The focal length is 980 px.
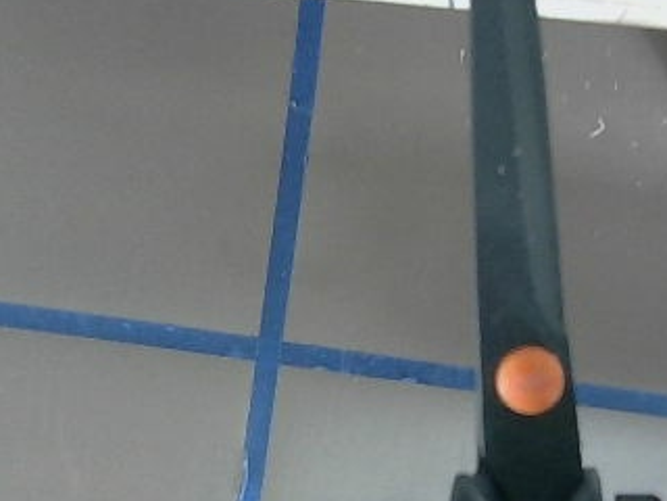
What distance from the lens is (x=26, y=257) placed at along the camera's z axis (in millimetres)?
396

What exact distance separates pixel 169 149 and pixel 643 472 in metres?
0.24

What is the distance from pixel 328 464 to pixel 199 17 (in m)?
0.18

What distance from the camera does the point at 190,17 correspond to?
386 mm

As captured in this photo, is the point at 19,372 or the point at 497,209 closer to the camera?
the point at 497,209

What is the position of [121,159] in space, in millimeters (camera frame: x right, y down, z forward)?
(-81, -35, 392)

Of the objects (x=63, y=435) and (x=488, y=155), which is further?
(x=63, y=435)

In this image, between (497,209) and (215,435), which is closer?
(497,209)

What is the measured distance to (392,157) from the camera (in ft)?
1.28

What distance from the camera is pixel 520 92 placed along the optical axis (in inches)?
5.94

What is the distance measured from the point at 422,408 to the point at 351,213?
8.5cm

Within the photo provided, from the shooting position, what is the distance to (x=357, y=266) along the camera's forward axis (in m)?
0.40

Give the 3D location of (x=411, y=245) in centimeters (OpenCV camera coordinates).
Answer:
(3.2, -0.2, 39.5)

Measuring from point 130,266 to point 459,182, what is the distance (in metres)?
0.14

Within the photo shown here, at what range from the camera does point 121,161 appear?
392mm

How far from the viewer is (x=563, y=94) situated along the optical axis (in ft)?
1.26

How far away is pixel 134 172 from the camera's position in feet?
1.29

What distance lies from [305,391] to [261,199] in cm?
8.0

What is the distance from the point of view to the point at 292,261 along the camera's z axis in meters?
0.40

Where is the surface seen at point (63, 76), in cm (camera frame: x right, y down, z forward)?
(-10.2, -6.6, 39.1)
